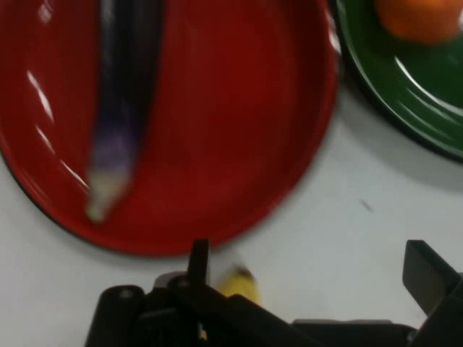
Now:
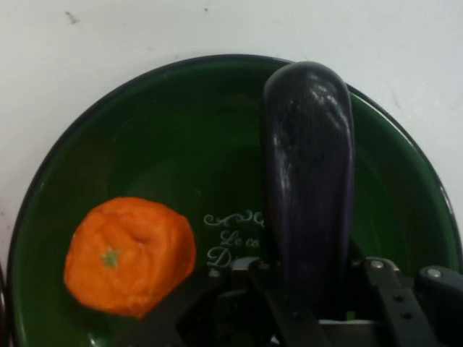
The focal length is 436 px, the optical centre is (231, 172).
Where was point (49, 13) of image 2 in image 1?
out of view
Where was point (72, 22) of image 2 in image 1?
out of view
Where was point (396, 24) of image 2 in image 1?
out of view
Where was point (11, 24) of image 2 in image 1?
out of view
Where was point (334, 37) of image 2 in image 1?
out of view
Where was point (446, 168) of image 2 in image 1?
out of view
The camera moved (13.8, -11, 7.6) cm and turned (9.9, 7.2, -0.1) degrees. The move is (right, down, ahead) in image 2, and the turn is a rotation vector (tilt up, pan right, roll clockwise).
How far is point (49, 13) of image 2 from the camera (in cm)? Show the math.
Same point in image 1: out of view, so can't triangulate
Depth by eye ≈ 27.9 cm
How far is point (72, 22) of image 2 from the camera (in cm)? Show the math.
Same point in image 1: out of view, so can't triangulate
Depth by eye ≈ 27.8 cm
